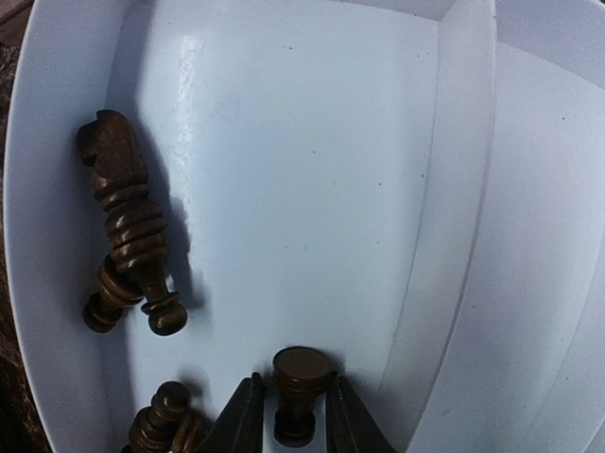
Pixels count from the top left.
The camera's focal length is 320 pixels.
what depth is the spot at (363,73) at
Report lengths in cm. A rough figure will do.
It's about 8 centimeters away.
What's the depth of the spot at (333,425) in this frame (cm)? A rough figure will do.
The camera is 8 centimeters from the spot at (333,425).
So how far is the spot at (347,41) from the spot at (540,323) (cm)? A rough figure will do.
Just about 11 centimeters.
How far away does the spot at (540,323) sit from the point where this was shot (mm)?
88 millimeters or so.
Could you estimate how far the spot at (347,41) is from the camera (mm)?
78 millimeters.
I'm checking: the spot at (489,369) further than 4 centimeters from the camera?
Yep
